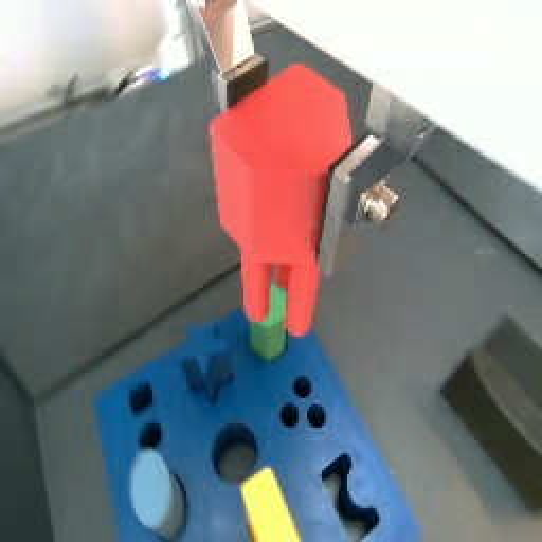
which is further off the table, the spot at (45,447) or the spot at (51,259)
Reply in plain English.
It's the spot at (51,259).
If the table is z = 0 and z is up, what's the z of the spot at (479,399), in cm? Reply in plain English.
Its height is 4.2 centimetres.
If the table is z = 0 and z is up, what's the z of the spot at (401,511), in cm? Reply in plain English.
Its height is 4.8 centimetres.
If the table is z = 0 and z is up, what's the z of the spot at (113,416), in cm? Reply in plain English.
It's 5.0 centimetres up.
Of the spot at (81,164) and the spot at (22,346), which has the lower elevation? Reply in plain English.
It's the spot at (22,346).
